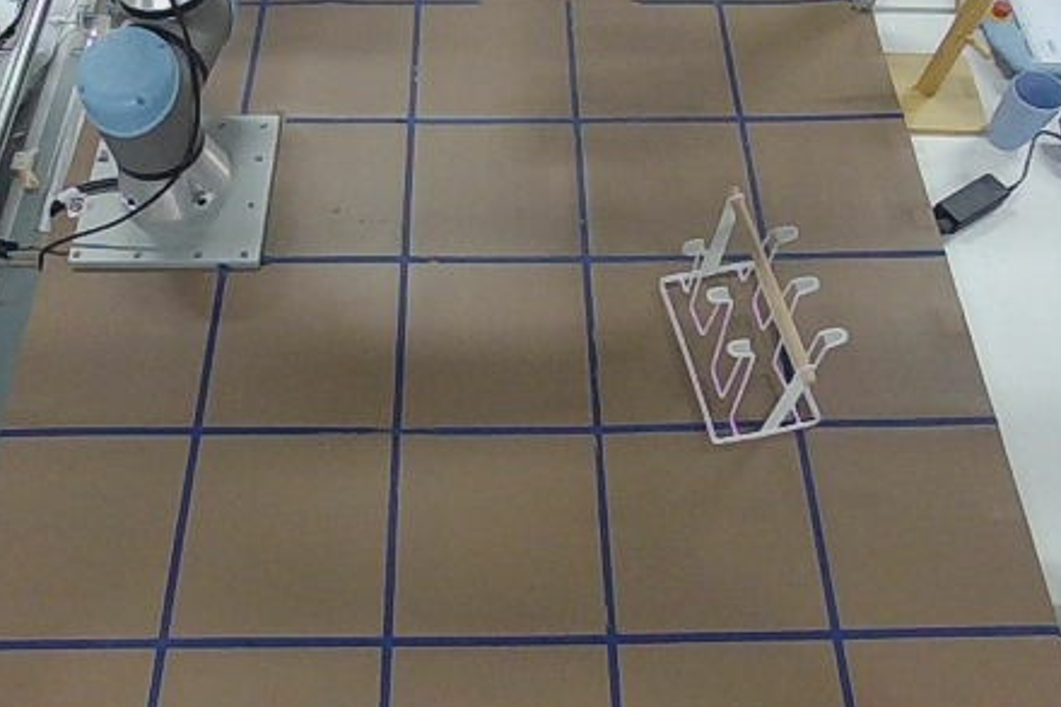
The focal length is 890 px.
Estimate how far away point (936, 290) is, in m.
1.15
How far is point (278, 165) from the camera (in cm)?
125.5
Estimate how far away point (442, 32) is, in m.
1.39
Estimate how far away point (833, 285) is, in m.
1.16
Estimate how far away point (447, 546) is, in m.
1.00
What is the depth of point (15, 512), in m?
1.02
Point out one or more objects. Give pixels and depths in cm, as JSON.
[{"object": "blue cup on desk", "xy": [1026, 107], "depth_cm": 128.9}, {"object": "white wire cup rack", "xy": [734, 314], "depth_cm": 113.9}, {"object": "black power adapter", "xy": [951, 211], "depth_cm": 128.4}, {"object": "wooden mug tree stand", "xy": [939, 88], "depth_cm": 139.4}]
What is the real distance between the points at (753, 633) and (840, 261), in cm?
50.1
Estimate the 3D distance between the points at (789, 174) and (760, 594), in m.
0.58
